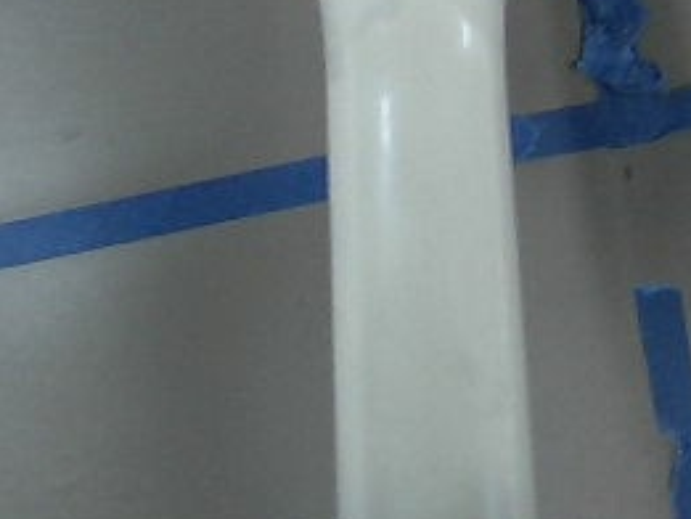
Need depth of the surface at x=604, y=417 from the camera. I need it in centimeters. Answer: ~27.5 centimetres.
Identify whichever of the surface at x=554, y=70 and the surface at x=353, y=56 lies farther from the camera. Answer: The surface at x=554, y=70.
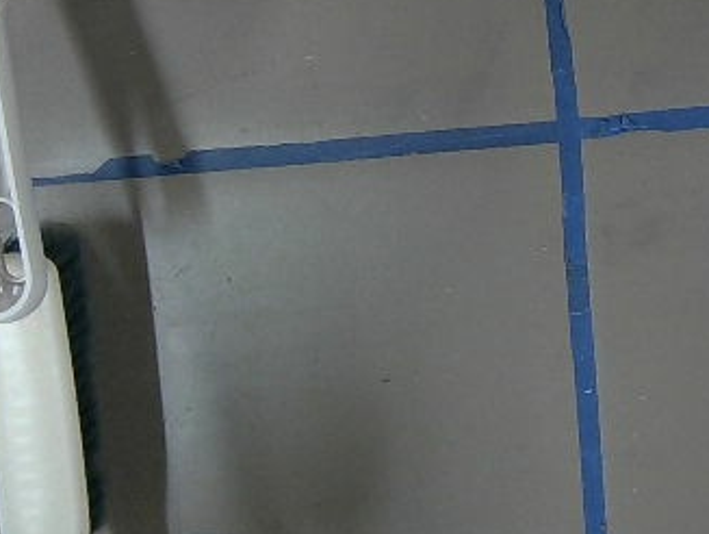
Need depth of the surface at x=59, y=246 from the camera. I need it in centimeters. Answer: ~48.7 centimetres.
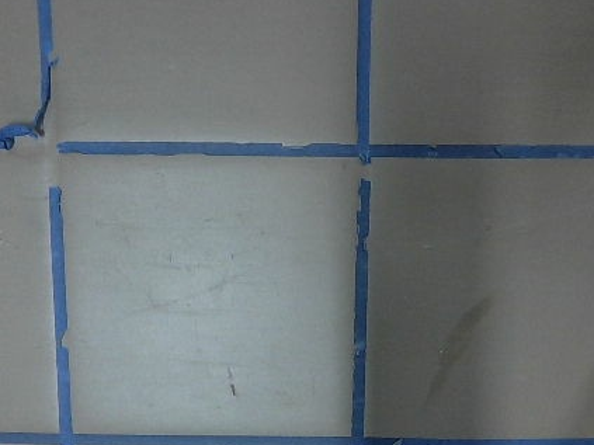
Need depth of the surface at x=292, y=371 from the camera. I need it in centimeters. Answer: ~52.5 centimetres.
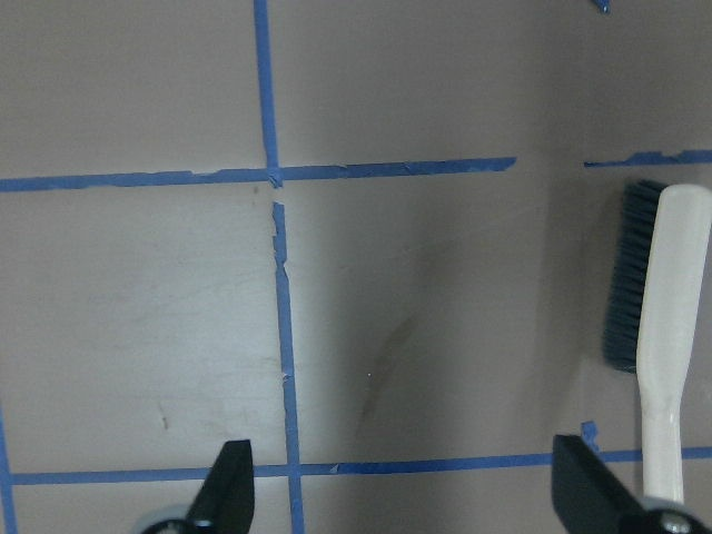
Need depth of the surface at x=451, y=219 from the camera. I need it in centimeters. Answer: ~40.0 centimetres.
